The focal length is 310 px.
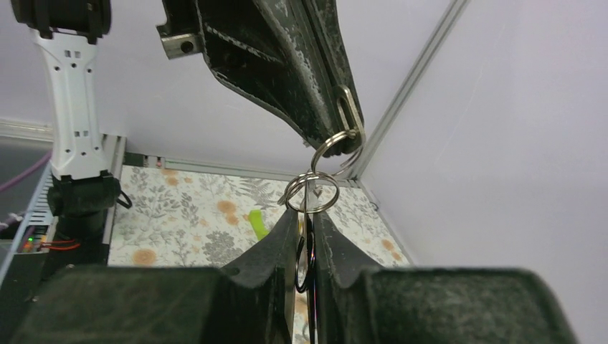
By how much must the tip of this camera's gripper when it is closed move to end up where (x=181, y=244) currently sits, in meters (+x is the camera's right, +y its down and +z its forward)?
(-0.246, 0.116, 0.457)

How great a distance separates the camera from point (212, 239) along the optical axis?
646mm

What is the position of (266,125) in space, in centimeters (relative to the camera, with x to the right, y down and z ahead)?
(-11.6, -14.4, 88.7)

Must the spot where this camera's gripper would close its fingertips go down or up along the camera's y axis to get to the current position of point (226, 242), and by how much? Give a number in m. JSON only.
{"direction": "down", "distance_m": 0.123}

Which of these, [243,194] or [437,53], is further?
[437,53]

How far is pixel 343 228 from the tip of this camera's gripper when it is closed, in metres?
0.717

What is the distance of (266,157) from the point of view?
96.2cm

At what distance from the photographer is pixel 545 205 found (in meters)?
0.608

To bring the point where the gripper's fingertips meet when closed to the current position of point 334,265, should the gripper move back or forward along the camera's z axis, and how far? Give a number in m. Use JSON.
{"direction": "back", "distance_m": 0.071}

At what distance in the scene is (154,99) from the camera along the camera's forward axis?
0.739 metres

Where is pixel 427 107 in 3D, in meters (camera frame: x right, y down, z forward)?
(0.345, -0.194, 0.884)

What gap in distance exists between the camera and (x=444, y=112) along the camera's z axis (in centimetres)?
83.1

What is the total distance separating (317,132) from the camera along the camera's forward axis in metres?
0.115

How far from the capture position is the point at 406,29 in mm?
829

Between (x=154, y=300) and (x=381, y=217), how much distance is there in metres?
0.979

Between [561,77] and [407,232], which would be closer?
[561,77]

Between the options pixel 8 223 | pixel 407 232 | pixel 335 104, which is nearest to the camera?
pixel 335 104

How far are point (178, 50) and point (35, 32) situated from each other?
36.0 cm

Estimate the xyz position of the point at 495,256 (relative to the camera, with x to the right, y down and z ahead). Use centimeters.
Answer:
(41.8, 18.0, 68.1)

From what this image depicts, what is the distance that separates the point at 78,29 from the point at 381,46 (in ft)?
2.252

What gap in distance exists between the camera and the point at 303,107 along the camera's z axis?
0.388ft

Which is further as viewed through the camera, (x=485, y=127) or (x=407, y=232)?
(x=407, y=232)

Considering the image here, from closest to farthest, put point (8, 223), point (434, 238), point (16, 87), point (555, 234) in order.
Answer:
point (8, 223), point (555, 234), point (16, 87), point (434, 238)

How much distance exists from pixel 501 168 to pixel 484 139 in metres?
0.083

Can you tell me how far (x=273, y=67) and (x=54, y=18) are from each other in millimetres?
402

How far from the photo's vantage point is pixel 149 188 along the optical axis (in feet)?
2.248

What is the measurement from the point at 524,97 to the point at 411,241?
1.498ft
